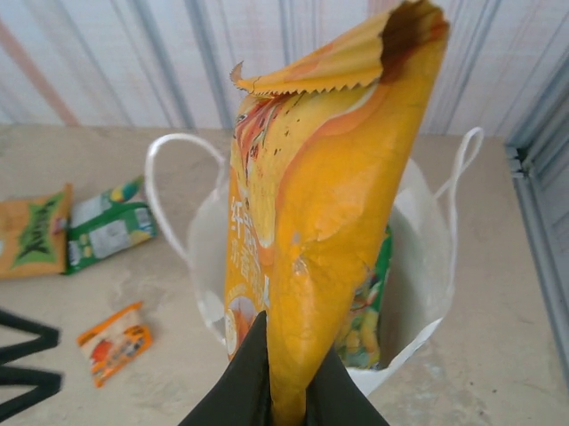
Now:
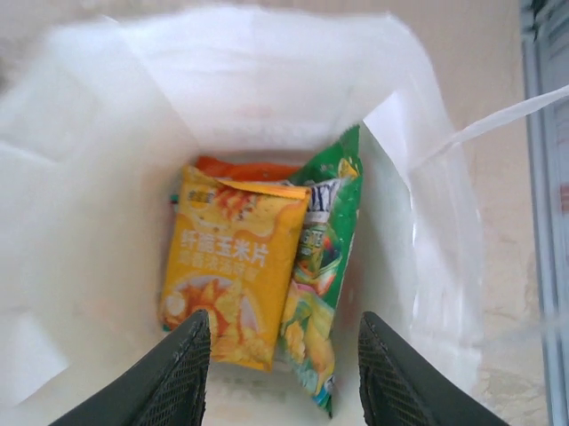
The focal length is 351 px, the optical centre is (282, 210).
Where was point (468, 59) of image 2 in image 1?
[475, 188]
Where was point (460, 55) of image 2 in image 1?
[469, 186]
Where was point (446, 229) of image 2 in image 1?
[433, 247]
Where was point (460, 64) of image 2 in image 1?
[469, 191]
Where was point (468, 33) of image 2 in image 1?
[473, 172]
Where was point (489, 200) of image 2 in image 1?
[504, 287]
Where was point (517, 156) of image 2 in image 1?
[523, 256]
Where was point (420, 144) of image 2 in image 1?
[418, 208]
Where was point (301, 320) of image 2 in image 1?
[356, 327]
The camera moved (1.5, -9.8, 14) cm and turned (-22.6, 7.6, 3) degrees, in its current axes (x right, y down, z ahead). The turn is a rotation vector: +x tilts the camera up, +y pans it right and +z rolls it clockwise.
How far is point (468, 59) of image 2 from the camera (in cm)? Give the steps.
Same point in image 1: (475, 188)
Lens distortion: small
With the camera's turn undone = (475, 188) rotated by (22.6, -7.6, -3) degrees = (430, 34)
Disparity in x = 430 - 468 = -38 px
Pixels from centre = 430 - 282 = 148 px
Depth = (focal length * move right - pixels from centre * move ahead) / disparity = (351 * 1.5 - 148 * 14) / (-38) = (526.5 - 2072) / (-38) = -1545.5 / (-38) = 40.7 cm
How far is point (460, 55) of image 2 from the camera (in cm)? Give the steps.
Same point in image 1: (469, 186)
Lens distortion: small
With the camera's turn undone = (469, 186) rotated by (22.6, -7.6, -3) degrees = (425, 32)
Disparity in x = 425 - 460 = -35 px
Pixels from centre = 425 - 282 = 143 px
Depth = (focal length * move right - pixels from centre * move ahead) / disparity = (351 * 1.5 - 143 * 14) / (-35) = (526.5 - 2002) / (-35) = -1475.5 / (-35) = 42.2 cm
